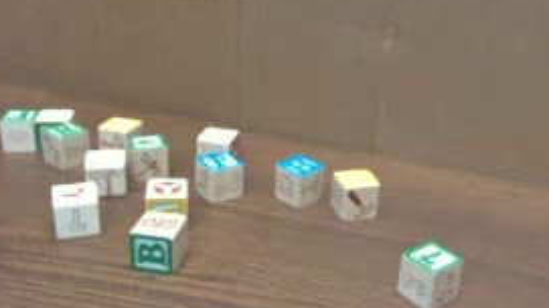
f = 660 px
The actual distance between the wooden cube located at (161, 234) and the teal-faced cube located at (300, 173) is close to 13.6 centimetres.
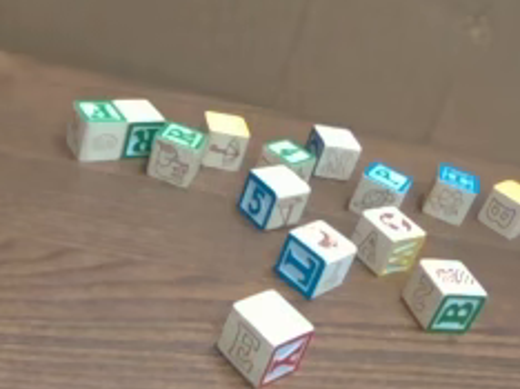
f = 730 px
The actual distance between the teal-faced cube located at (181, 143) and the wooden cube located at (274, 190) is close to 6.9 centimetres.
